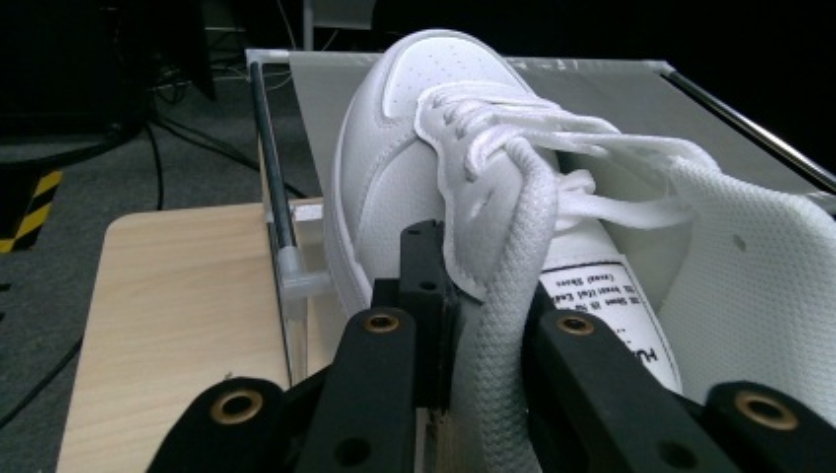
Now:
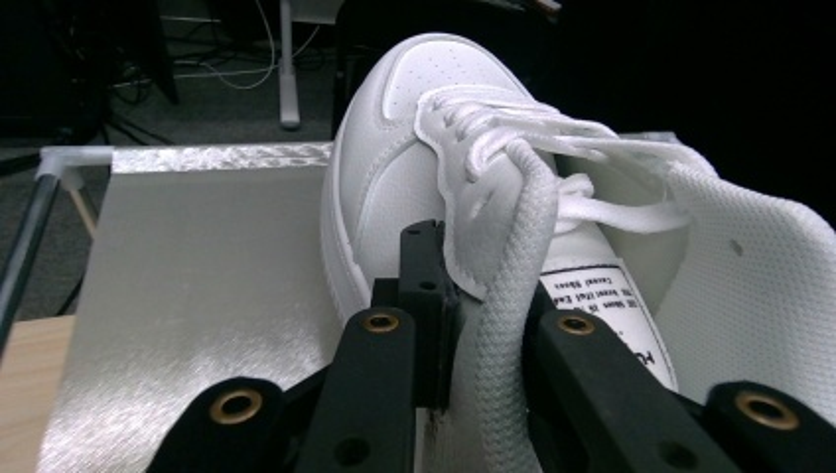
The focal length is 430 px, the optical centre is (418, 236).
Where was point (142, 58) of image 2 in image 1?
[181, 61]
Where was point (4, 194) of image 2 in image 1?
[67, 181]
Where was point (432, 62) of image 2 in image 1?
moved
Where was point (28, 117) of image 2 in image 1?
[85, 114]
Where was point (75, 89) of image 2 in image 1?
[126, 88]
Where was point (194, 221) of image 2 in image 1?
[351, 90]
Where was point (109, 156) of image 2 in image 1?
[284, 57]
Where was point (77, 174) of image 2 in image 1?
[262, 69]
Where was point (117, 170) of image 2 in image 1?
[293, 63]
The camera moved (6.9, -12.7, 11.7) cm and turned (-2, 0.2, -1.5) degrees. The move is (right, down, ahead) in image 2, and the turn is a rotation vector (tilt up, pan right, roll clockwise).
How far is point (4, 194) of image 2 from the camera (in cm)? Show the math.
In image 1: (67, 181)
Lens distortion: small
Corrected for the turn = (67, 181) rotated by (2, -0.2, 1.5) degrees = (64, 156)
Disparity in x = 64 − 4 = 60 px
Pixels from centre = 64 − 418 = -354 px
Depth = (focal length × move right − pixels from centre × move ahead) ÷ disparity = (430 × 6.9 − (-354) × 11.7) ÷ 60 = (2967 − (-4141.8)) ÷ 60 = 7108.8 ÷ 60 = 118.5 cm
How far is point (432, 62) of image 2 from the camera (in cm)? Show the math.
In image 1: it moved, so can't triangulate
Depth ≈ 20.1 cm
